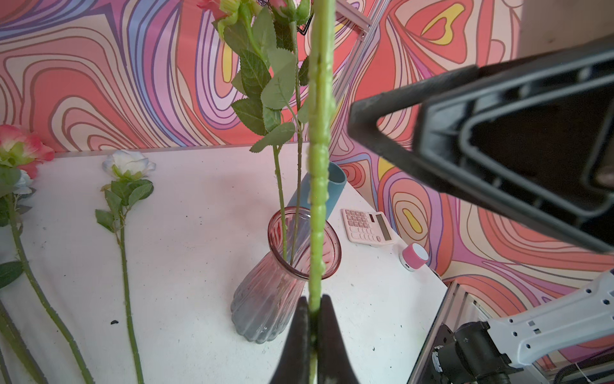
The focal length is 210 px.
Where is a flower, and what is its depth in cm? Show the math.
Position in the image: (129, 165)
Edges: (127, 180), (130, 151)
Apparent span = √((130 - 127)² + (180 - 151)²) = 29 px
True span ≈ 5.5 cm
Depth = focal length × true span / apparent span = 210 × 5.5 / 29 = 39.8 cm
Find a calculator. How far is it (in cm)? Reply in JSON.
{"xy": [367, 227], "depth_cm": 66.3}
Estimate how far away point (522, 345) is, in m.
0.348
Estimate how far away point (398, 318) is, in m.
0.504
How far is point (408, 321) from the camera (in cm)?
51.2
